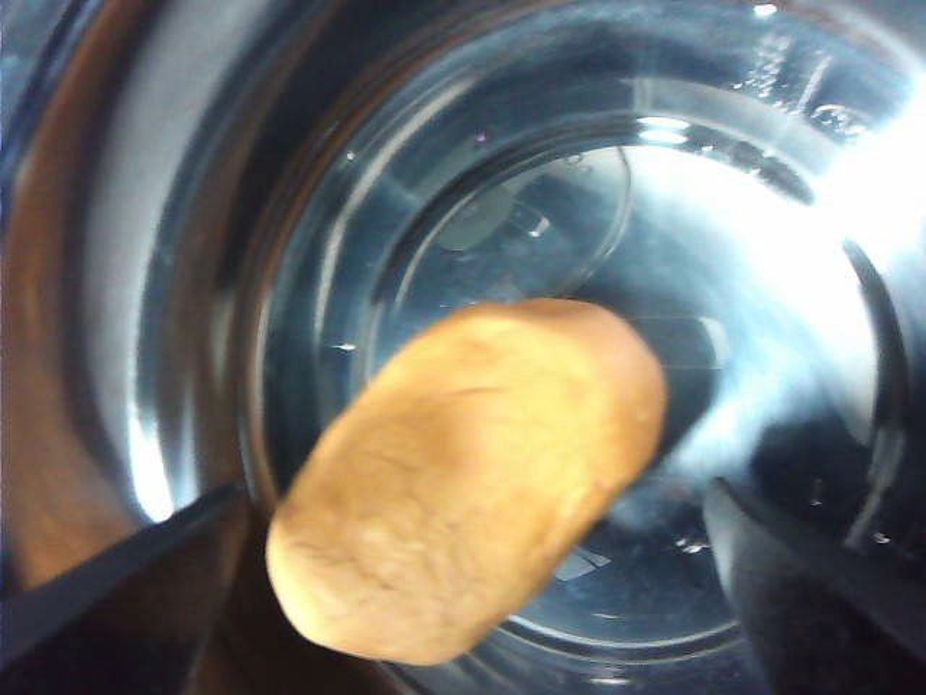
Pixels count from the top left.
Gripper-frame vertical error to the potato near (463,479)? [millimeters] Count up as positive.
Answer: 12
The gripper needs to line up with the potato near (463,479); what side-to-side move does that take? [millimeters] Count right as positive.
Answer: -3
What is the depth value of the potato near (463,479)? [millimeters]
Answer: 108
